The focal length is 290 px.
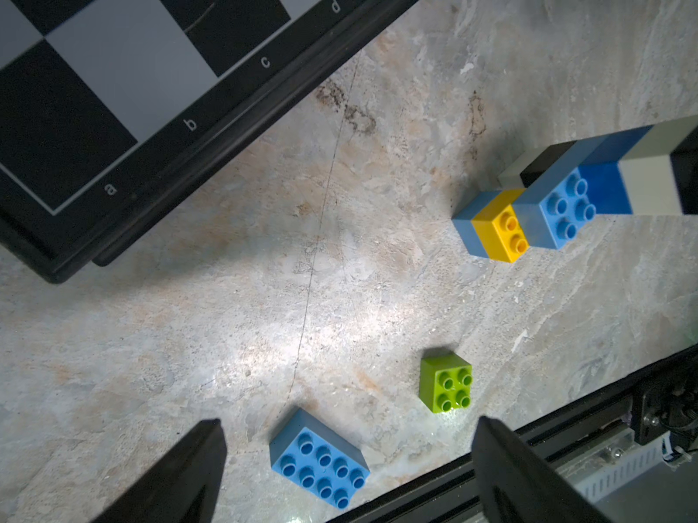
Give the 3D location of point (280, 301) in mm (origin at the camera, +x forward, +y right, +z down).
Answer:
(182, -43, 24)

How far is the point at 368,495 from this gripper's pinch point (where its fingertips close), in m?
0.178

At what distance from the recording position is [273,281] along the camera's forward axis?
0.586 ft

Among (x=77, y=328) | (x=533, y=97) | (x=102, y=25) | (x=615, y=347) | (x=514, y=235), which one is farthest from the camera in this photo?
(x=615, y=347)

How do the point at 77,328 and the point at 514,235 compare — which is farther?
the point at 514,235

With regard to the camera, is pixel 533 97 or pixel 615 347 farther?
pixel 615 347

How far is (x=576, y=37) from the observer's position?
222mm

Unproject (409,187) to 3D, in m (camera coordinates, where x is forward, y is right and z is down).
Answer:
(0.198, 0.041, -0.046)

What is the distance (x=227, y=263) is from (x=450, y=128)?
0.167 m

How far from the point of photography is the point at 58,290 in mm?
146

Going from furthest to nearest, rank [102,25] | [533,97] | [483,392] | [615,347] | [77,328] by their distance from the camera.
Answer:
1. [615,347]
2. [483,392]
3. [533,97]
4. [77,328]
5. [102,25]

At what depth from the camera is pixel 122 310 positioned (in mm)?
156

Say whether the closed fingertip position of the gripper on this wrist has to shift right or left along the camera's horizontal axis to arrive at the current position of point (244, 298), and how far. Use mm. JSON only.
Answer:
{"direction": "left", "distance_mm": 62}

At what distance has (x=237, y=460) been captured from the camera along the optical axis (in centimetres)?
18.8

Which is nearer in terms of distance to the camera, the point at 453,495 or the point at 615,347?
the point at 453,495

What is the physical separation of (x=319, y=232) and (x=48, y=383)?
0.162 metres

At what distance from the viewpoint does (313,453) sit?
0.602 ft

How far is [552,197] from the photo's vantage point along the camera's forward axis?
166 millimetres

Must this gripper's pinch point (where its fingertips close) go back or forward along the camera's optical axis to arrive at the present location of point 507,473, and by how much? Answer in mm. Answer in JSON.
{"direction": "back", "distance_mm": 20}

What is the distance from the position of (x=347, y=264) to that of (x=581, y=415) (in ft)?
0.974

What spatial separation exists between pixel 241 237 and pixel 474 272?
0.169 meters

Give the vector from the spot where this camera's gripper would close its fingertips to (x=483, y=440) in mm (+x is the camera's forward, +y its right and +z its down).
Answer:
(-7, 41, -1)

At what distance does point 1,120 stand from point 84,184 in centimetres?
2.9

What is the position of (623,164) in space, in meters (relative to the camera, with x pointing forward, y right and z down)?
(0.148, 0.137, -0.045)

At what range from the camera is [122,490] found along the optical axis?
0.555 ft

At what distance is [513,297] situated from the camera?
0.242 metres

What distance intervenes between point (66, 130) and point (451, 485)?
0.330 metres
